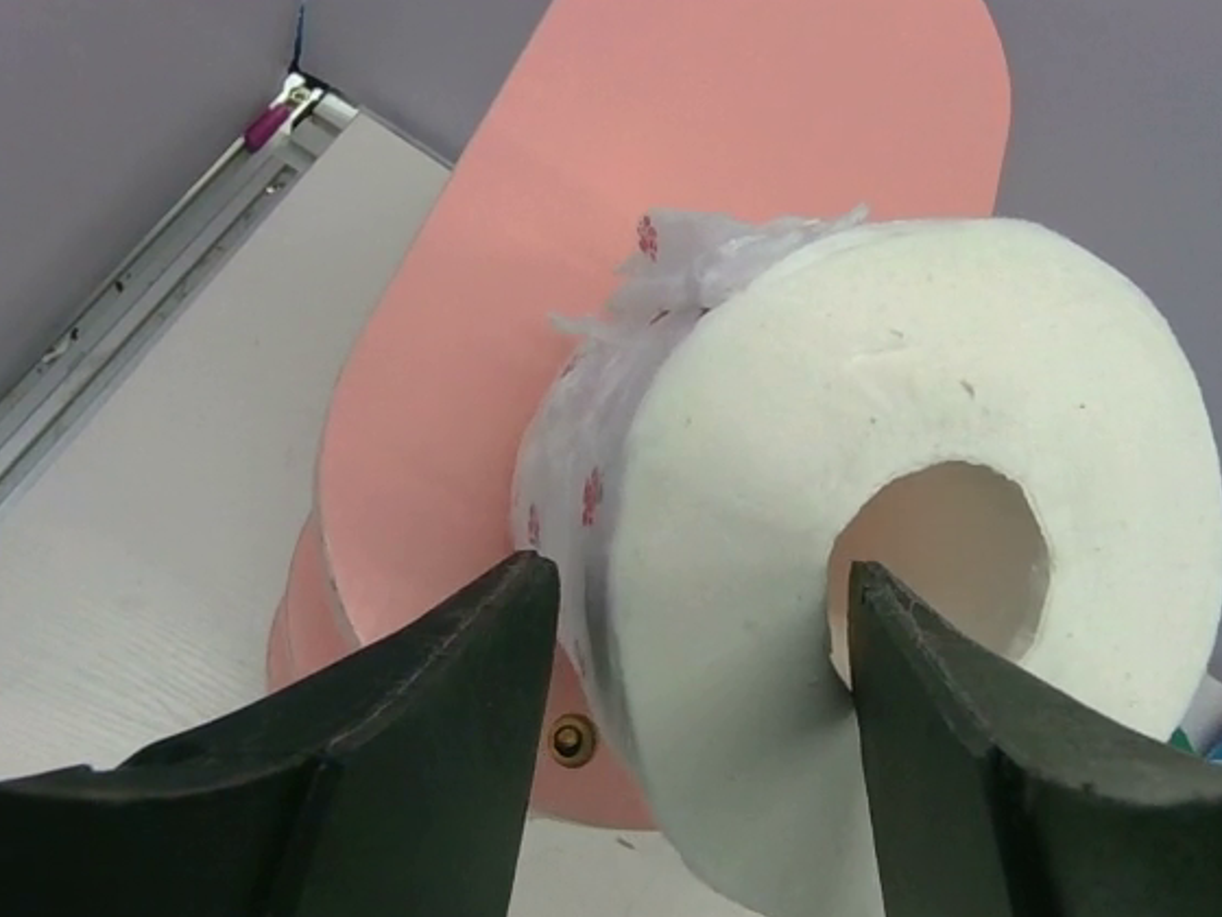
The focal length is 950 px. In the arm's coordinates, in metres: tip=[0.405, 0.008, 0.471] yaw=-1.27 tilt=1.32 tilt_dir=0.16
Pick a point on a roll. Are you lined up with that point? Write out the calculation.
Roll: pixel (893, 391)
Spot straight below the gripper: (697, 575)
Offset right in the picture ≈ 0.013 m
Offset up in the picture ≈ 0.019 m
Picture right, in the arm's axes = (cos(yaw), sin(yaw)) = (cos(-1.27), sin(-1.27)) = (0.296, -0.955)
Picture up, in the arm's axes = (-sin(yaw), cos(yaw)) = (0.955, 0.296)
Move = offset right × picture right + offset up × picture up = 0.013 × (0.296, -0.955) + 0.019 × (0.955, 0.296) = (0.022, -0.007) m
New position = tip + move = (0.405, 0.008) + (0.022, -0.007) = (0.427, 0.001) m
Distance to move = √(0.022² + (-0.007)²) = 0.023 m
Lined up (within 0.02 m)? 0.023 ≥ 0.02, so no
